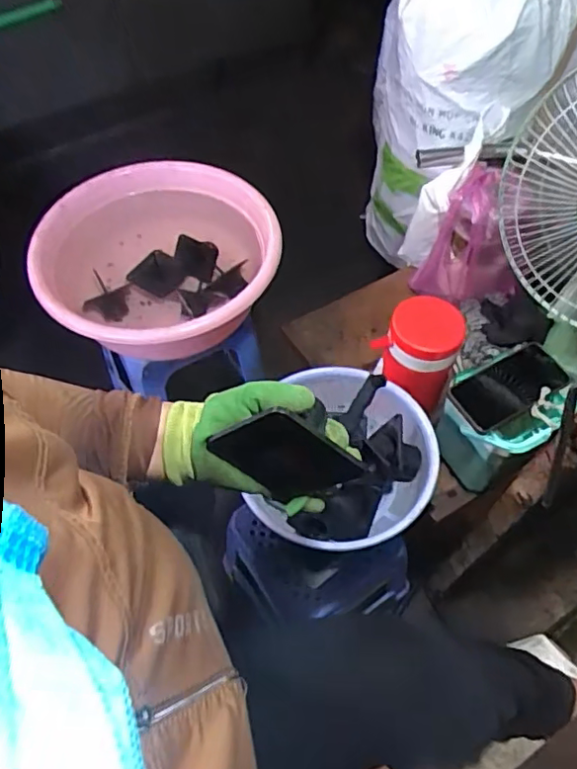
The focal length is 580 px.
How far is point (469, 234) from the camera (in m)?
0.94
